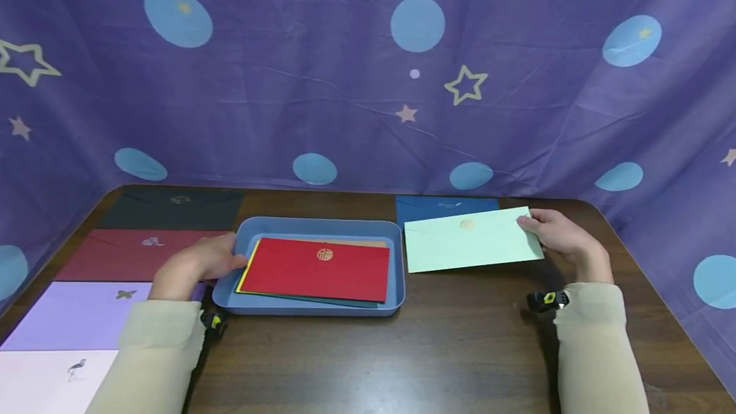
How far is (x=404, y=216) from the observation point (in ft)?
2.141

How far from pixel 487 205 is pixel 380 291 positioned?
0.341 metres

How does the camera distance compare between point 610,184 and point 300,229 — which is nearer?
point 300,229

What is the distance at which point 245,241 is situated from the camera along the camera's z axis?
565mm

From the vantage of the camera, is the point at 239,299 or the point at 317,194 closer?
the point at 239,299

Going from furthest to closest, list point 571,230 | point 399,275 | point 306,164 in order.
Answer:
point 306,164 → point 399,275 → point 571,230

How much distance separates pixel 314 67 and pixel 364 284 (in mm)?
371

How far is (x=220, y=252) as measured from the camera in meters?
0.465

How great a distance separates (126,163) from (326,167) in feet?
1.190

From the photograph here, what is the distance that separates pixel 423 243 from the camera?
1.922ft

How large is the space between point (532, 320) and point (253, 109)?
1.892 ft

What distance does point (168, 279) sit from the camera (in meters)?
0.406

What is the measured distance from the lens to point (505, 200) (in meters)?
0.774

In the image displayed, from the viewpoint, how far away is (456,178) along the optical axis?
0.671m

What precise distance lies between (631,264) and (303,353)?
0.608 metres

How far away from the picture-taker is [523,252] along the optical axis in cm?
53.4

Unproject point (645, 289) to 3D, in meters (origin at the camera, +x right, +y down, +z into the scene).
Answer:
(0.486, 0.161, 0.550)

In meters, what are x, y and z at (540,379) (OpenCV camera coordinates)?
(0.235, 0.262, 0.436)

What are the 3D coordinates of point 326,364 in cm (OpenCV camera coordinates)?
(-5.6, 23.3, 44.9)

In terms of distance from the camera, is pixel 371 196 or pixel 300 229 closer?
pixel 300 229

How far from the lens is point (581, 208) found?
73.4cm

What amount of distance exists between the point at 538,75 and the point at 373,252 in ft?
1.326

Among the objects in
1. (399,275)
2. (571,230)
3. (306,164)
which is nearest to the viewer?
(571,230)
